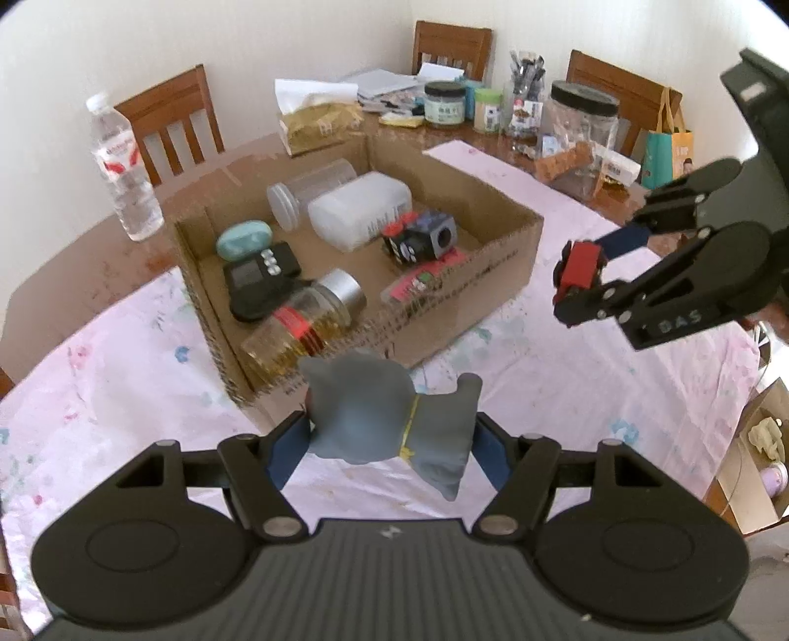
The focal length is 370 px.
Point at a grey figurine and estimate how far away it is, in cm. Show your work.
Pixel: (379, 419)
Edge pixels: (305, 404), (472, 439)
Span in pixels = √((472 − 305)² + (439 − 404)²) = 171 px
Physical span ≈ 6.2 cm
Distance from the camera = focal length × physical span / span in pixels = 370 × 6.2 / 171 = 13.4 cm
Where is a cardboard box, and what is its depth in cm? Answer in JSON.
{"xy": [493, 257], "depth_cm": 23.9}
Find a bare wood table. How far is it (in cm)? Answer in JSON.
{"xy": [90, 275], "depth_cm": 38.2}
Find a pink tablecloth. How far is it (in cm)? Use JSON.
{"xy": [99, 385], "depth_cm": 26.8}
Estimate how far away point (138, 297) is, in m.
0.337
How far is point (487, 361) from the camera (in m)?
0.274
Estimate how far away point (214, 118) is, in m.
0.950
